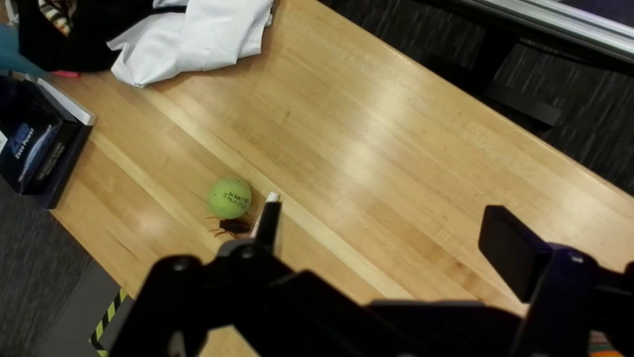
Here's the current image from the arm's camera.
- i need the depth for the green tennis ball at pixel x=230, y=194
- 514 mm
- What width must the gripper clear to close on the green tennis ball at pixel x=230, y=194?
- 61 mm
